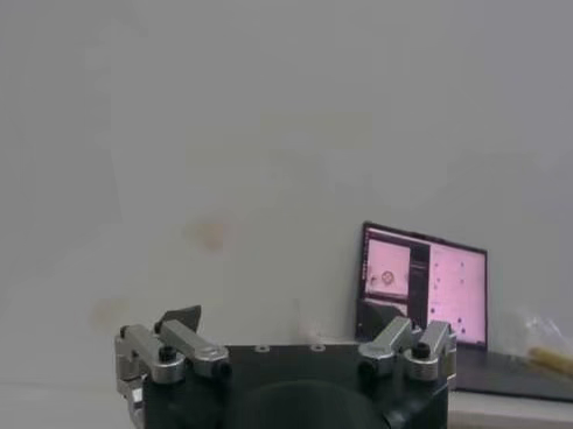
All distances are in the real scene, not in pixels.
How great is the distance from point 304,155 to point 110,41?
426 mm

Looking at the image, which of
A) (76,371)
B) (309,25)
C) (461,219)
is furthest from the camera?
(461,219)

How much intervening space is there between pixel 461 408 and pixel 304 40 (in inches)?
28.46

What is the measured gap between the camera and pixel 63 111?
0.662 meters

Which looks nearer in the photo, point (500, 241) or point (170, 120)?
point (170, 120)

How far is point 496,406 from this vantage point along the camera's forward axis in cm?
54.2

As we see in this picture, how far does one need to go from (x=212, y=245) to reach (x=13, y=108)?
1.377ft

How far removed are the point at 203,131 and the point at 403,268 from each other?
52.1cm

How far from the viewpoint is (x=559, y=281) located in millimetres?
1049

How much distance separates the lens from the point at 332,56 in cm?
84.7

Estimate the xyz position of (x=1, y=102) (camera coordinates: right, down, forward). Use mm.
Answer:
(-488, -193, 632)

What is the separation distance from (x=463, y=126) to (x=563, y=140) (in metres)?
0.337

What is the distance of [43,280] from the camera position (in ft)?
2.050

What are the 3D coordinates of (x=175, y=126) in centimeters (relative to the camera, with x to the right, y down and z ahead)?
(-20.9, -16.5, 71.7)

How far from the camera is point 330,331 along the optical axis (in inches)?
32.04

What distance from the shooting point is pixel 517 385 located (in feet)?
2.129

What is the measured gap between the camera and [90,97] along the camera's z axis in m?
0.671

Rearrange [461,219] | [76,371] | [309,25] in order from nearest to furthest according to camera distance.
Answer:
[76,371]
[309,25]
[461,219]

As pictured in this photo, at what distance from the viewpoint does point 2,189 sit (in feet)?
2.041

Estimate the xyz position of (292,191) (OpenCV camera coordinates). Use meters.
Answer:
(0.010, -0.046, 0.799)

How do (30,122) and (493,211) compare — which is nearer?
(30,122)

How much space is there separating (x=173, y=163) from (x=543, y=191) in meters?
0.951

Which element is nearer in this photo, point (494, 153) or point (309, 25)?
point (309, 25)
